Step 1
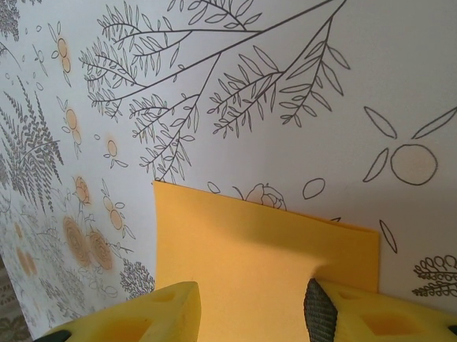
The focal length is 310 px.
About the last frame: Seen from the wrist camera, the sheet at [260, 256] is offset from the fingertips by 0.1 centimeters to the right.
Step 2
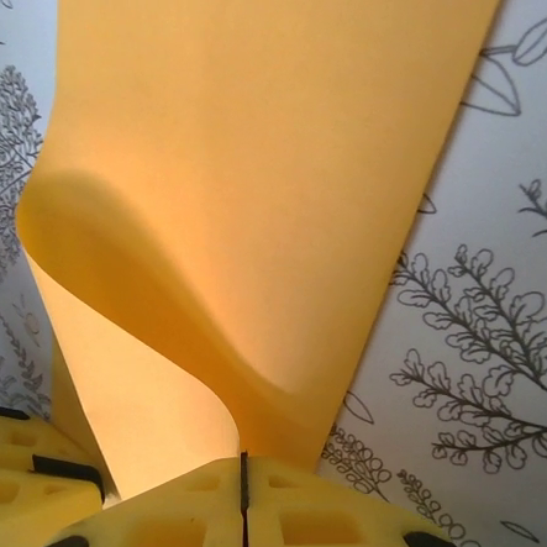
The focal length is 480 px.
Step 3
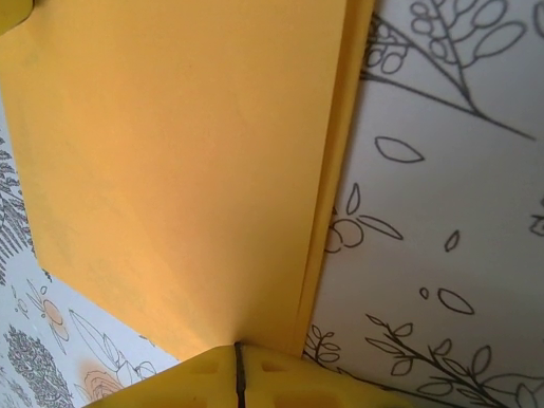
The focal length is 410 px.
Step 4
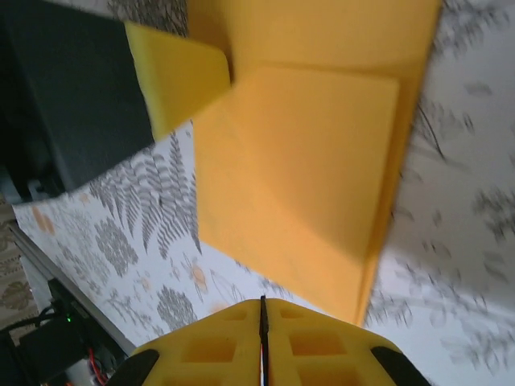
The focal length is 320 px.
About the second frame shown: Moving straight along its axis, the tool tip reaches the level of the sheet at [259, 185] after 1.2 centimeters.
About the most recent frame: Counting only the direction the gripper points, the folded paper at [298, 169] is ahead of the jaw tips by 3.9 centimeters.
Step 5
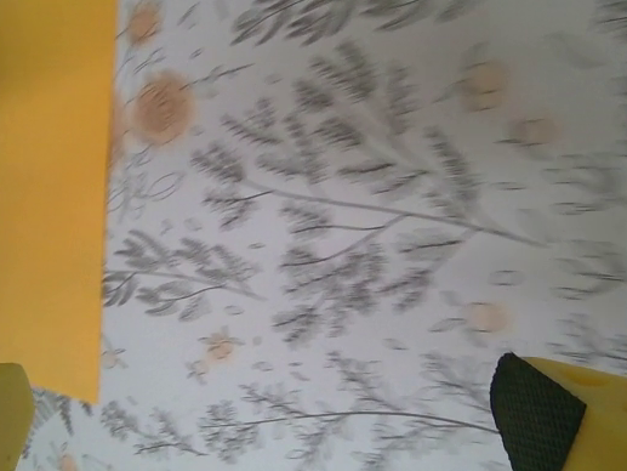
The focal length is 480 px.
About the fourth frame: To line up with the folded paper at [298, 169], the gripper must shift right.
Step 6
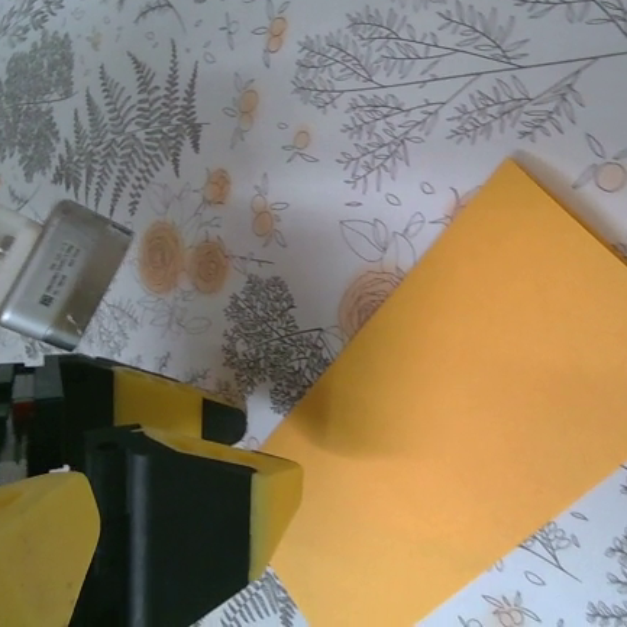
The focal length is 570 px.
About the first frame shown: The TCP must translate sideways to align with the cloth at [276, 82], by 0.5 centimeters to the right.
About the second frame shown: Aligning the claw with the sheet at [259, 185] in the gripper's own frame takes 0.3 centimeters to the right and 5.4 centimeters up.
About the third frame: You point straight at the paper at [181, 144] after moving 1.1 centimeters to the left and 5.0 centimeters up.
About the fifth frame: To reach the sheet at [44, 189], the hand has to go left.
